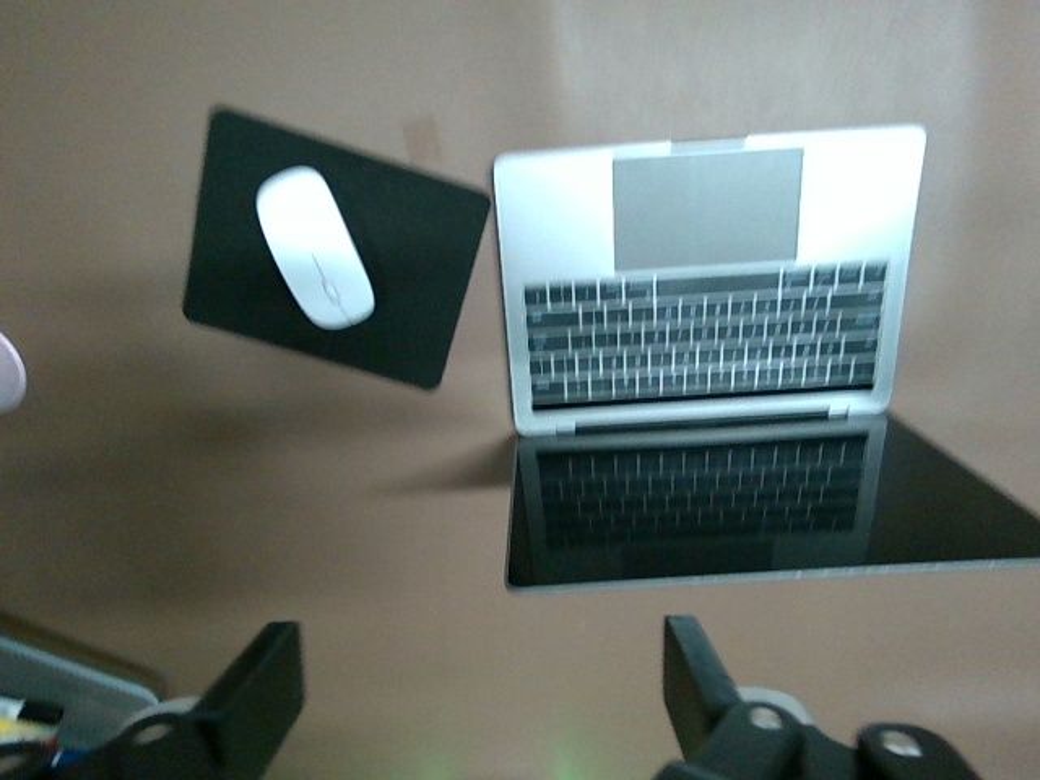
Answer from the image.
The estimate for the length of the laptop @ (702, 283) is 30.1 cm.
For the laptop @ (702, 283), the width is 21.2 cm.
